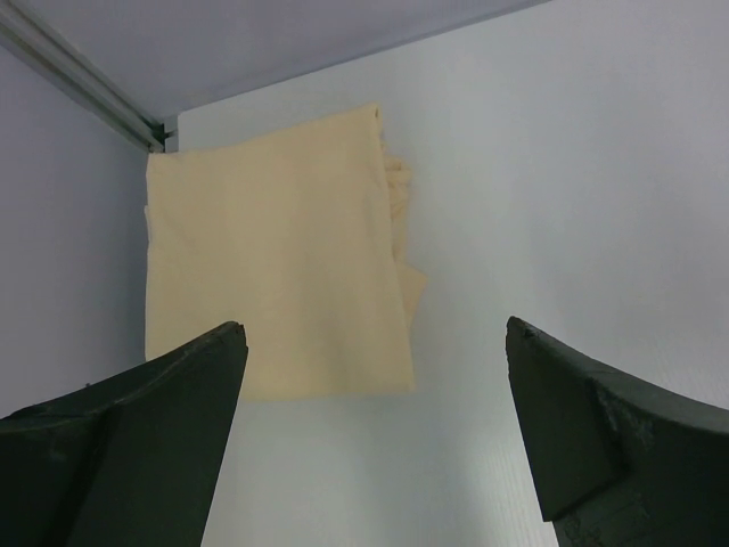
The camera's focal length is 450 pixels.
I'd like the distance from the camera to the spot at pixel (144,275). [mm] Tell me briefly.
=> 510 millimetres.
Find the folded tan t-shirt and give the pixel.
=> (273,274)
What's the camera's distance to the spot at pixel (312,147), in mm? Answer in a sentence.
=> I'd say 409 millimetres.
